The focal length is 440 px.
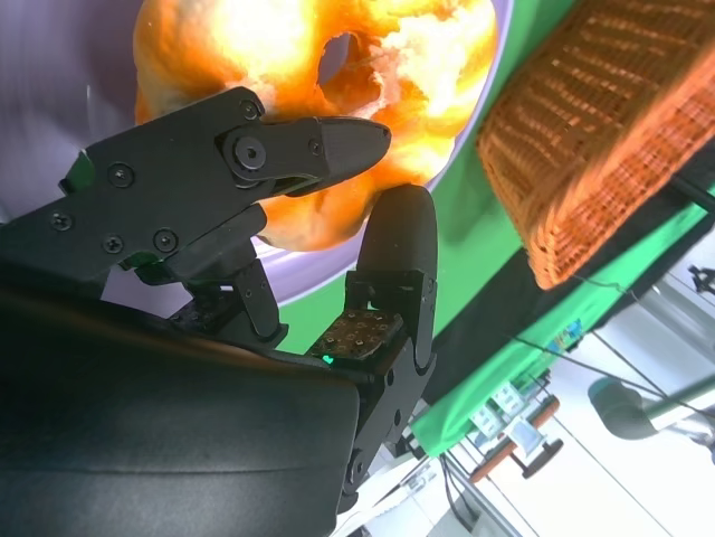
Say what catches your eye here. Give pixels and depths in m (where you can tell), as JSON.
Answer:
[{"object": "basket", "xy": [603, 122], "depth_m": 0.210}, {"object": "crust", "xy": [222, 44]}]

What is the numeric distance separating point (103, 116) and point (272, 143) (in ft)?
0.260

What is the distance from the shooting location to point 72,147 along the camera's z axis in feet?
0.418

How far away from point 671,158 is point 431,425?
2.035ft

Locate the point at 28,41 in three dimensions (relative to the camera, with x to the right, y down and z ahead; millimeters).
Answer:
(-82, -55, 105)

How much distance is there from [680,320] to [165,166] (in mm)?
1801

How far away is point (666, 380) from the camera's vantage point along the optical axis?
5.536ft

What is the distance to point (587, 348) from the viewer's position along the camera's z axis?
1.836 meters

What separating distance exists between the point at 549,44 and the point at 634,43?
0.047 metres

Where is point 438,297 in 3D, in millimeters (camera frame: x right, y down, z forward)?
(80, 31, 456)

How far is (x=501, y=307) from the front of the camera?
83.1 centimetres

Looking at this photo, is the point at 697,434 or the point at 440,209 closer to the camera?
the point at 440,209

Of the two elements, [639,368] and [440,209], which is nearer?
[440,209]

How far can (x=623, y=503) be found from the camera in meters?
1.727

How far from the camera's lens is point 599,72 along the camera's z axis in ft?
0.740

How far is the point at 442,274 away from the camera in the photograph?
415mm

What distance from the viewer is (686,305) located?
145.4cm

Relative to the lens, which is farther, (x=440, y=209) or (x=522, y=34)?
(x=440, y=209)
